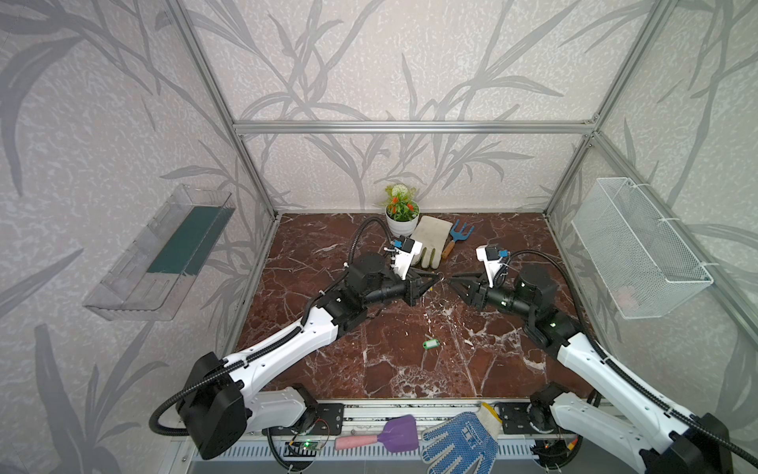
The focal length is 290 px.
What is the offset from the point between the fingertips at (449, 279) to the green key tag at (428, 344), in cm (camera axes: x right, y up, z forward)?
-3.5, -22.0, 15.9
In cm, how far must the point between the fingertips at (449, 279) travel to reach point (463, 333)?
28.0
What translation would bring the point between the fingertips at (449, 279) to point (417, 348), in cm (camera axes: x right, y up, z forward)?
-7.2, -23.3, 15.4
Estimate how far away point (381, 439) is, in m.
0.718
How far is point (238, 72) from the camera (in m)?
0.854
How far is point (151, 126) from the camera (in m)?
0.678
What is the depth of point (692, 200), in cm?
68.3
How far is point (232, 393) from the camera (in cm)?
39.7
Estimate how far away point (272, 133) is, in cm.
100.8
